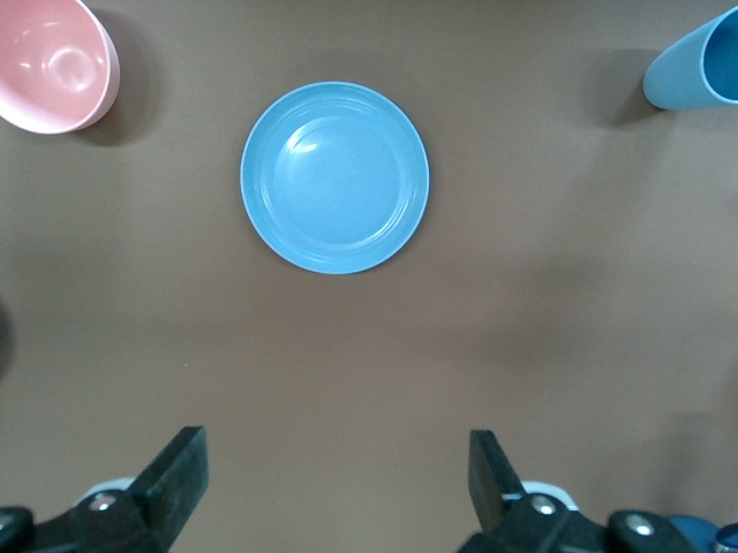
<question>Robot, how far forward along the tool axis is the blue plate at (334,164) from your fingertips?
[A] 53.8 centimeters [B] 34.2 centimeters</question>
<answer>[B] 34.2 centimeters</answer>
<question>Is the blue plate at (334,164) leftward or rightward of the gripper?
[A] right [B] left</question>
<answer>[B] left</answer>
